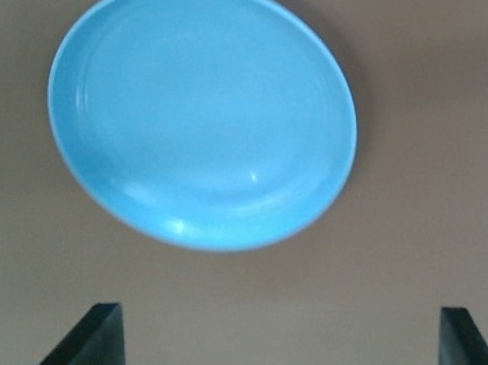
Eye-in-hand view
- Is the gripper's aim off the blue plate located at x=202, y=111 by no more than 0.04 m?
- Nope
- how far ahead along the gripper direction is the blue plate
I need it in metres.
- 0.208 m
